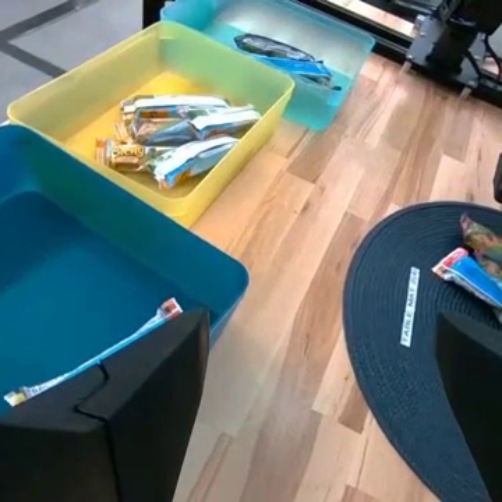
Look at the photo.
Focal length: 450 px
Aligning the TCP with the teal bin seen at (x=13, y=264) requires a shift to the left.
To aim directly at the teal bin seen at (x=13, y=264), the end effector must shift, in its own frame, down.
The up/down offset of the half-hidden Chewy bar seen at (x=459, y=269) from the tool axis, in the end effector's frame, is 118 mm down.
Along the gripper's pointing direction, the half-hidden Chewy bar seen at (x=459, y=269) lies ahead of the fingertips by 337 mm.
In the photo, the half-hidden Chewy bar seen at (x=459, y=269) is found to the right of the gripper.
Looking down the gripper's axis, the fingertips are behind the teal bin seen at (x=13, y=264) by 252 mm.
